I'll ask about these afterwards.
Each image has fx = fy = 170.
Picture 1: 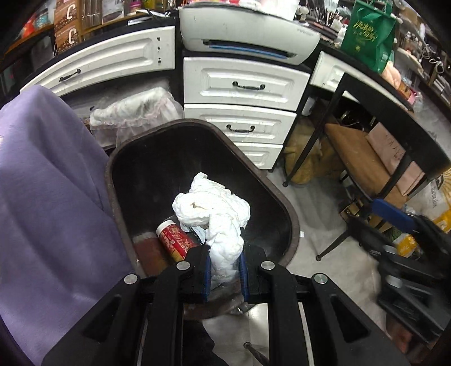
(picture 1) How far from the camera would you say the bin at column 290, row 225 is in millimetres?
About 210 millimeters.
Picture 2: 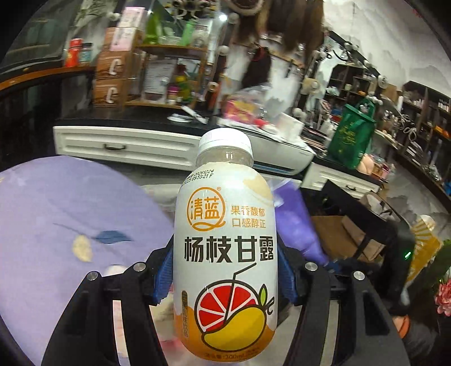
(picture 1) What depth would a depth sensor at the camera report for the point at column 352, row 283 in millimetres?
About 625 millimeters.
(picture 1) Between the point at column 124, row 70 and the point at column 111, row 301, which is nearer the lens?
The point at column 111, row 301.
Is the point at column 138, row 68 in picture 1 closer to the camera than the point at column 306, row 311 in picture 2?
No.
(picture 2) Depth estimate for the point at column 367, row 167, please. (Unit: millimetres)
About 784 millimeters.
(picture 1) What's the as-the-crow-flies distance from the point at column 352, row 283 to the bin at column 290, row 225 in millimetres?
About 842 millimeters.
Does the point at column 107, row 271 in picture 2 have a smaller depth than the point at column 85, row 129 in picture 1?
Yes.
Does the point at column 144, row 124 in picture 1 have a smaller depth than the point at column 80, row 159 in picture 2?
No.
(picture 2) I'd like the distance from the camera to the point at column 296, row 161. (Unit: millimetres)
About 676 millimeters.
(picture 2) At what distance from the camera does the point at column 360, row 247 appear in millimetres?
About 521 millimeters.
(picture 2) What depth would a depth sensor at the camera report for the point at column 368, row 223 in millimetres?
About 485 millimeters.
